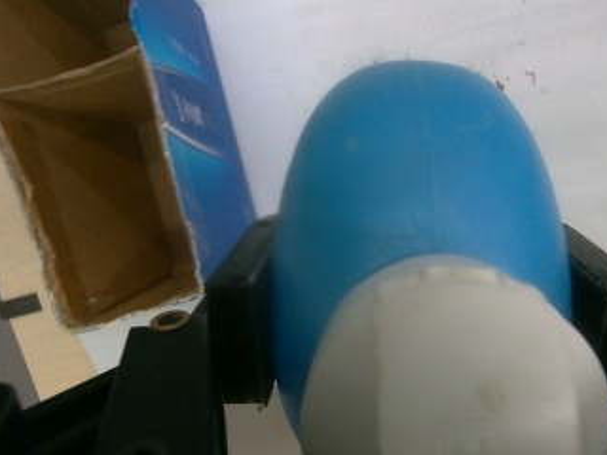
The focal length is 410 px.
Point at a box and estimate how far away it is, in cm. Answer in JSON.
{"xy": [95, 71], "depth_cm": 24.6}
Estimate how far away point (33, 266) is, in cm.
43.9
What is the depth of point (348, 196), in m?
0.074
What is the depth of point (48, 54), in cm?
30.5
